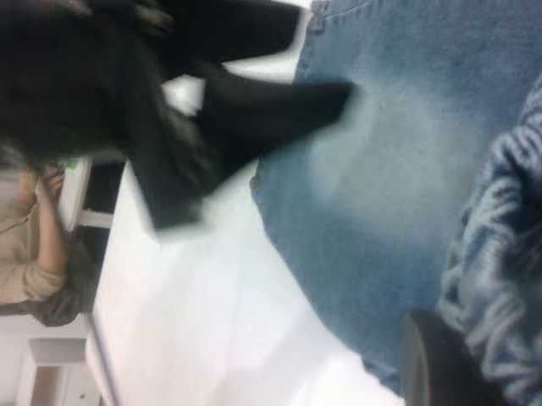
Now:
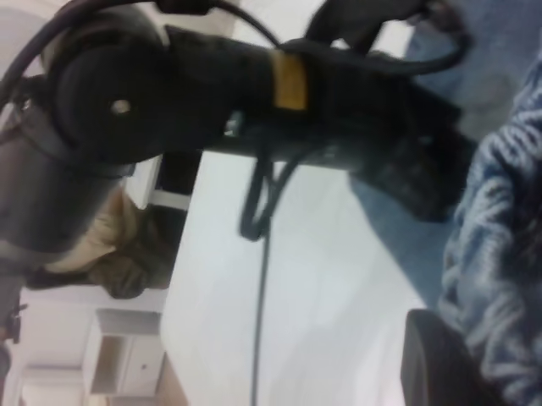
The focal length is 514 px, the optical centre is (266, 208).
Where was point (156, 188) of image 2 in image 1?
[84, 208]
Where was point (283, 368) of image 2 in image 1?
[201, 373]
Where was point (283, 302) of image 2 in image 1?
[199, 310]
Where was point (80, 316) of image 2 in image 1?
[12, 348]
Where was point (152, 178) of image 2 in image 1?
[80, 197]
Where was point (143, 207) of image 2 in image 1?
[71, 227]
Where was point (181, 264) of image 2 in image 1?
[106, 282]
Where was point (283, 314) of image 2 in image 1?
[200, 321]
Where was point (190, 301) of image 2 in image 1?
[116, 319]
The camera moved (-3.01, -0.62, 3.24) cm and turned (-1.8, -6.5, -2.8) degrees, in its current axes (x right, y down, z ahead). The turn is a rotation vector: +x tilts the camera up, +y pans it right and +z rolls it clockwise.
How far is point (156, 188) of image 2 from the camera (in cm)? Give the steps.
Same point in image 1: (84, 208)
Lens distortion: small
Corrected for the turn = (84, 208) rotated by (1.8, 6.5, 2.8) degrees = (148, 185)
Parallax in x = 148 - 156 = -8 px, too small to triangulate
Depth by eye ≈ 167.6 cm
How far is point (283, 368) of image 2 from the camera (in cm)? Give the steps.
Same point in image 1: (201, 373)
Lens distortion: small
Corrected for the turn = (201, 373) rotated by (1.8, 6.5, 2.8) degrees = (253, 352)
Parallax in x = 253 - 283 = -30 px
Pixels from centre = 253 - 266 = -13 px
Depth = (focal length · move right - pixels from centre · move ahead) / parallax = (514 · (-3.01) - (-13) · 3.24) / (-30) = (-1547.14 - (-42.12)) / (-30) = -1505.02 / (-30) = 50.2 cm
